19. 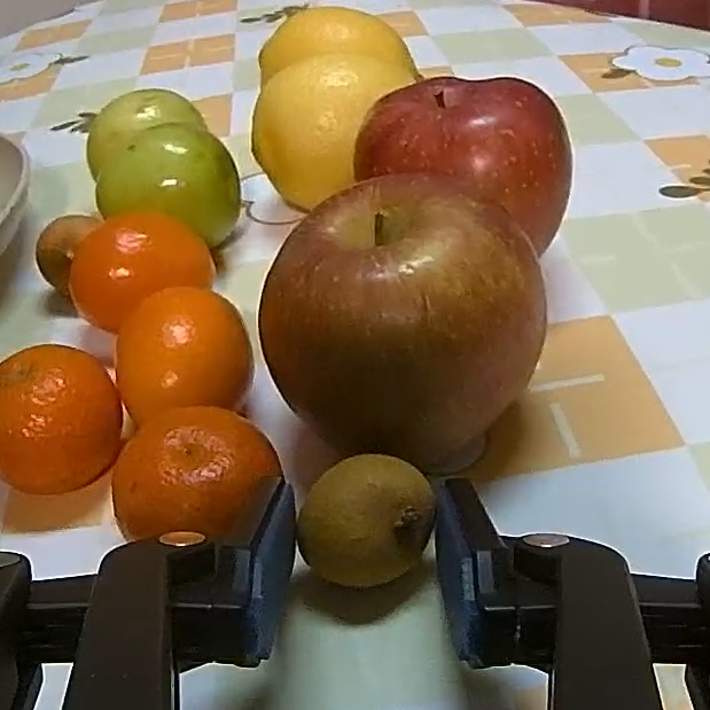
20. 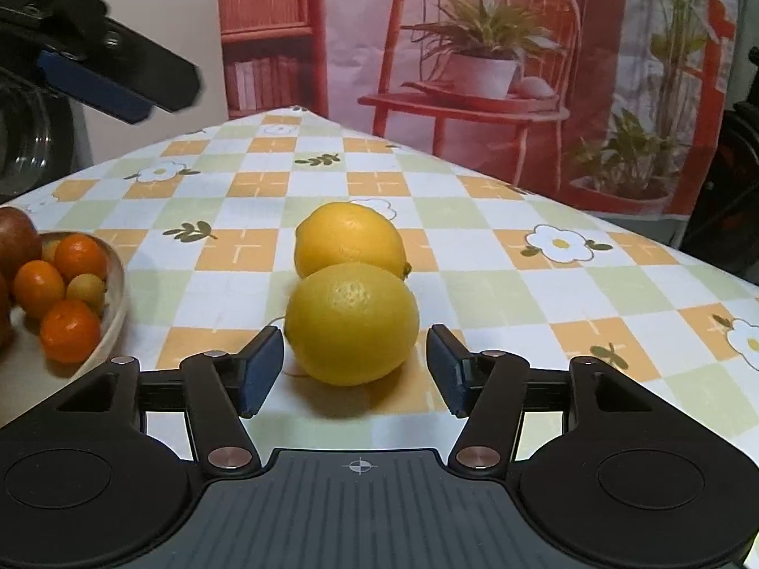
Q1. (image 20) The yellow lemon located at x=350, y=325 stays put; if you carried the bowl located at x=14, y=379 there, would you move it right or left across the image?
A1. right

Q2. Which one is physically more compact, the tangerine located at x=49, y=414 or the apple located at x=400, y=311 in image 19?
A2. tangerine

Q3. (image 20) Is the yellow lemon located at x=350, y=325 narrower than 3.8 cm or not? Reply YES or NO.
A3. NO

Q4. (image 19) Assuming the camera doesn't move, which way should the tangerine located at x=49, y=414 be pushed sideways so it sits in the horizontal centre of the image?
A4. right

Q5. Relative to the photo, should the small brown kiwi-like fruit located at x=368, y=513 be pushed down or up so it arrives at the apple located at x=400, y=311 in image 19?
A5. up

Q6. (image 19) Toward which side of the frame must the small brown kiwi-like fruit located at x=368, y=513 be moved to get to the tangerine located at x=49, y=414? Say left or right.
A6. left

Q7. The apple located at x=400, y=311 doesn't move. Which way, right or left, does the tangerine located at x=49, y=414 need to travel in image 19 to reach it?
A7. right

